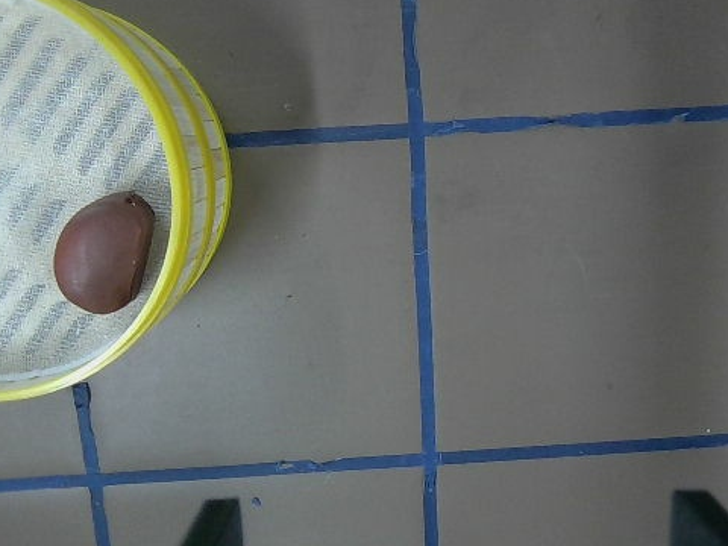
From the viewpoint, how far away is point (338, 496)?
1.725 feet

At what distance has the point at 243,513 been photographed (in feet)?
1.738

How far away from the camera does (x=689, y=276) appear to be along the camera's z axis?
1.592 feet

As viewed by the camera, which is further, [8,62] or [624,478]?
[624,478]

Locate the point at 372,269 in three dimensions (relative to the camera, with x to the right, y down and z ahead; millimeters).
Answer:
(6, -3, 489)

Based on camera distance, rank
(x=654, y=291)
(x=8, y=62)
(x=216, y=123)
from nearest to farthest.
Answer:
1. (x=8, y=62)
2. (x=216, y=123)
3. (x=654, y=291)

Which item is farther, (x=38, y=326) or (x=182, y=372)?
(x=182, y=372)

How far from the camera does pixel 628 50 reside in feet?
1.485

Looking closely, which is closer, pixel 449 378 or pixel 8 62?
pixel 8 62

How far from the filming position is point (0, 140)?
392 millimetres

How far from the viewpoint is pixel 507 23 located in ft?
1.480

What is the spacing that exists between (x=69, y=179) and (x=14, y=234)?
44 mm

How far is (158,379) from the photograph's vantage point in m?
0.510

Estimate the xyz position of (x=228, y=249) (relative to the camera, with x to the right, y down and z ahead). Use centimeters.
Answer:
(-9.3, -1.6, 48.9)

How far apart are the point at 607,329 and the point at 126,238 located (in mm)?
325

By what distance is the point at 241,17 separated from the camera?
0.456m

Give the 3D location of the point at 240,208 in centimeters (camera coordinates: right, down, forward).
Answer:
(-8.4, -4.4, 48.3)

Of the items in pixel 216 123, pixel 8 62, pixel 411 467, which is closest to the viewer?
pixel 8 62

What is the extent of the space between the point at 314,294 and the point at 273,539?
19.0 centimetres

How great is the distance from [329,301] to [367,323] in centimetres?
3.1

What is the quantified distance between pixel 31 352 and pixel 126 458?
0.144 metres

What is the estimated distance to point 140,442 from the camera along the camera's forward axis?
0.520m

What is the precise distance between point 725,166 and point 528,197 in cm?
13.6
